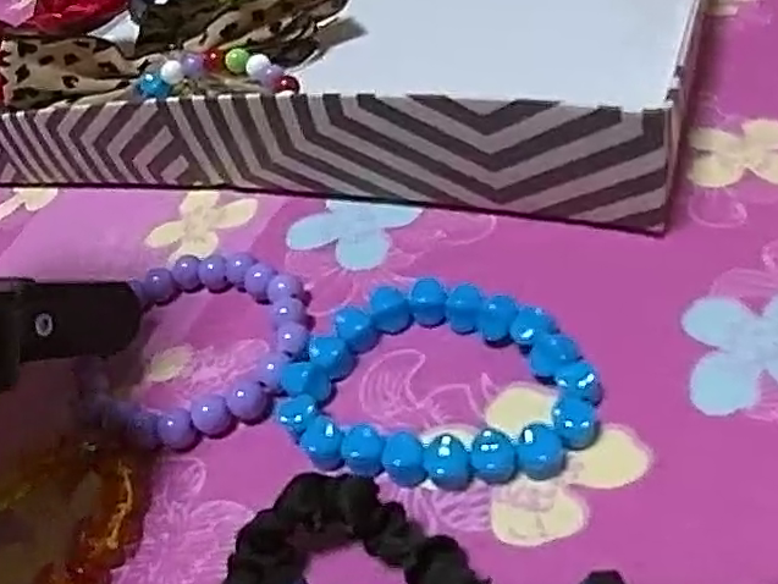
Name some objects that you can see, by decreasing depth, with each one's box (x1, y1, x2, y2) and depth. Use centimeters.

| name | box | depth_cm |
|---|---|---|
| colorful bead bracelet | [134, 46, 300, 99] | 25.8 |
| purple bead bracelet | [77, 253, 313, 452] | 16.6 |
| blue bead bracelet | [275, 277, 603, 490] | 14.5 |

